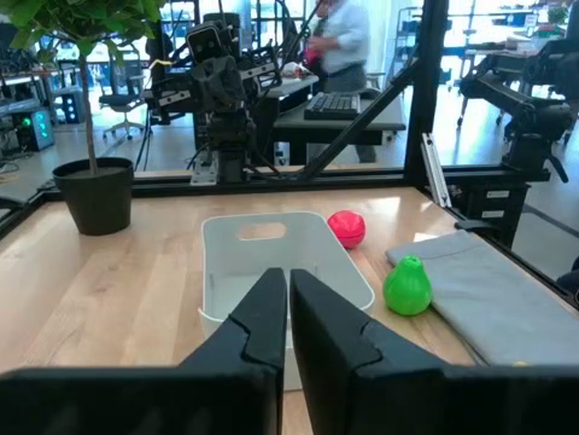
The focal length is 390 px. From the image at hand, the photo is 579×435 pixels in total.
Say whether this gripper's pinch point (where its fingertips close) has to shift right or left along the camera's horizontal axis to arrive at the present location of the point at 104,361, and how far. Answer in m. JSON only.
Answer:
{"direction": "left", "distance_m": 0.168}

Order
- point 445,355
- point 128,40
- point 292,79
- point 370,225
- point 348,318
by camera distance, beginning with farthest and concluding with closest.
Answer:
1. point 292,79
2. point 370,225
3. point 128,40
4. point 445,355
5. point 348,318

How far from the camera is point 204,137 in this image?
733mm

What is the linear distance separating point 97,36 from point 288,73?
3.097ft

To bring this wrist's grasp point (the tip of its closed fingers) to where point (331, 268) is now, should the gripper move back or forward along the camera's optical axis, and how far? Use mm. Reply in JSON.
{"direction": "forward", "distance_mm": 319}

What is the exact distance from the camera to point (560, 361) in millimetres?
333

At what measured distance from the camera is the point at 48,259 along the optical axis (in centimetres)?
50.5

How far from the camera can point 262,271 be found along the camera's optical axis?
18.43 inches

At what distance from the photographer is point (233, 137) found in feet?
2.33

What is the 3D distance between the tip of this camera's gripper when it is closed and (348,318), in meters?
0.04

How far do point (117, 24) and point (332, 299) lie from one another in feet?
1.70

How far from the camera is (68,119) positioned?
4864 millimetres

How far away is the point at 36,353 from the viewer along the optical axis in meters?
0.34

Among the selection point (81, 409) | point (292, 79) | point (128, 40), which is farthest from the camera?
point (292, 79)

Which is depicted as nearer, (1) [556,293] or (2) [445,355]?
(2) [445,355]

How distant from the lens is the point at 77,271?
1.578 feet

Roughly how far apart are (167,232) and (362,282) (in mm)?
350

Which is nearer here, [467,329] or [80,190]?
[467,329]

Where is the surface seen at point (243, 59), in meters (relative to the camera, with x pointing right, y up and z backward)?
(-0.068, 0.227, -0.561)

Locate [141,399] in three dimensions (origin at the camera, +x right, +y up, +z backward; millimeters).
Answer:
(-14, -17, -34)

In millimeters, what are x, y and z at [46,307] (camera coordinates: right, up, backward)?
(-271, -100, -410)

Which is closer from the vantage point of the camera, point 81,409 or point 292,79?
point 81,409

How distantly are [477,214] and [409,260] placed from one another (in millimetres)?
500

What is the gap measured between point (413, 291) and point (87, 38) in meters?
0.49

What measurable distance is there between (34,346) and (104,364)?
3.25 inches

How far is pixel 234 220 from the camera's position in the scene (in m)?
0.44

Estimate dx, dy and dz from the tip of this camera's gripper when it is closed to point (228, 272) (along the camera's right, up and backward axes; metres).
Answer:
(-0.073, -0.045, -0.351)
